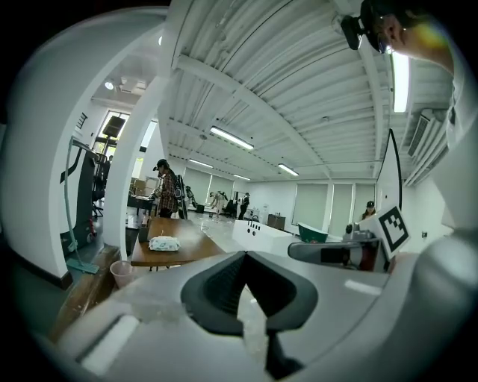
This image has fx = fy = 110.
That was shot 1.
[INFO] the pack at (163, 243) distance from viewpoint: 0.6 metres
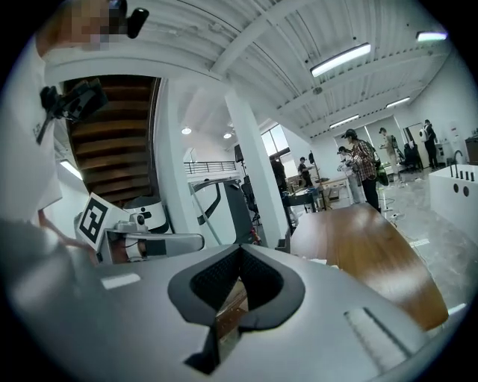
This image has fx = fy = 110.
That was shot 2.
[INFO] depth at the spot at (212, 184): 1.3 metres
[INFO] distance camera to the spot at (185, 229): 0.9 metres
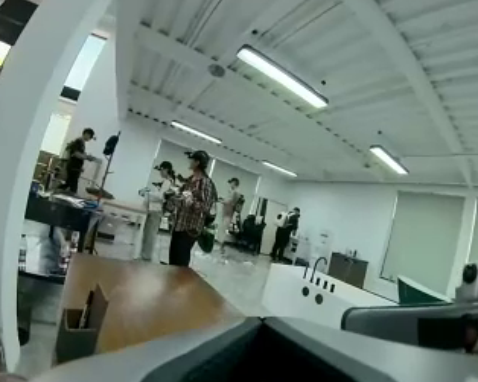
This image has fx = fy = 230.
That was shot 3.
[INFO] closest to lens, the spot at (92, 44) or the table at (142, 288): The table at (142, 288)
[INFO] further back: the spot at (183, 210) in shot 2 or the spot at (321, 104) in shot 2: The spot at (321, 104) in shot 2
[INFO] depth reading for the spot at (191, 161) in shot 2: 5.9 metres
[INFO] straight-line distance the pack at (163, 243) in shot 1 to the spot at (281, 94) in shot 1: 2.3 metres
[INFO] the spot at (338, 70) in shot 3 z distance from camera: 2.2 metres
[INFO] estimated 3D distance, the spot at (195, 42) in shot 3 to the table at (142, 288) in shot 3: 2.7 metres
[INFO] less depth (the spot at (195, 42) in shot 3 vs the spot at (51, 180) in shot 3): The spot at (51, 180) in shot 3
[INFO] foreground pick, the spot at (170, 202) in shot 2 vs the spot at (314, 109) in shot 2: The spot at (170, 202) in shot 2
